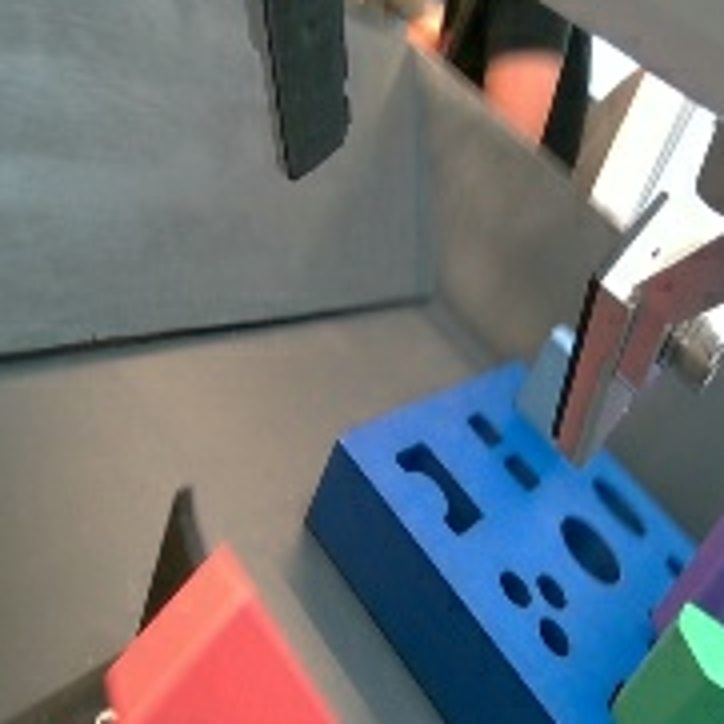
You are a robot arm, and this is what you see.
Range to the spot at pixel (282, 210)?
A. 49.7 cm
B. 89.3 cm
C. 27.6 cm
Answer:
A
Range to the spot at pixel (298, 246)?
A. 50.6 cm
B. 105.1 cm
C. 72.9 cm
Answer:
A
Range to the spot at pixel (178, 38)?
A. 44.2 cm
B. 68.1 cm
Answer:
A
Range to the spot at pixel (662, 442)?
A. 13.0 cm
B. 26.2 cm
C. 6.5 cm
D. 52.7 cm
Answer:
D
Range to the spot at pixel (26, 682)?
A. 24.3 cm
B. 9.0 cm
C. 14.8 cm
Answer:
A
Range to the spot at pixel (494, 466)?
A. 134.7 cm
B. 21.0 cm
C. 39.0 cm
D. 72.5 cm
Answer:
C
